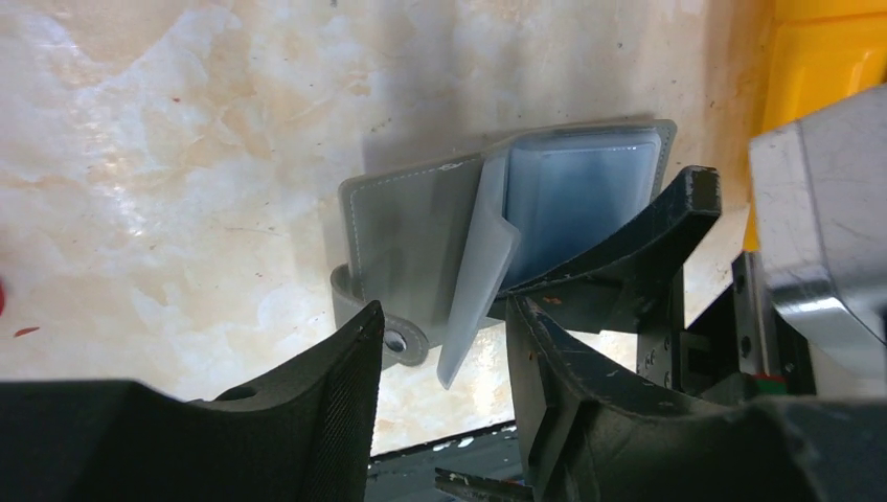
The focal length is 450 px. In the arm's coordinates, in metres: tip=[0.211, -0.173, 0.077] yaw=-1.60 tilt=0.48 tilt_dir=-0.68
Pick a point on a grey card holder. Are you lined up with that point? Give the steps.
Grey card holder: pixel (457, 222)
Going straight down, the gripper lands at: (415, 244)
Error right in the image ≈ 0.020 m
Error up in the image ≈ 0.006 m
Image right, in the arm's axes = (cos(yaw), sin(yaw)) = (cos(-1.60), sin(-1.60)) = (-0.029, -1.000)
Image up, in the arm's axes = (-sin(yaw), cos(yaw)) = (1.000, -0.029)
Move = error right × image right + error up × image up = 0.020 × (-0.029, -1.000) + 0.006 × (1.000, -0.029) = (0.005, -0.020) m
Goal = tip + move = (0.211, -0.173) + (0.005, -0.020) = (0.216, -0.193) m
Distance to move = √(0.005² + (-0.020)²) = 0.021 m
Lined up (within 0.02 m)? 0.021 ≥ 0.02, so no
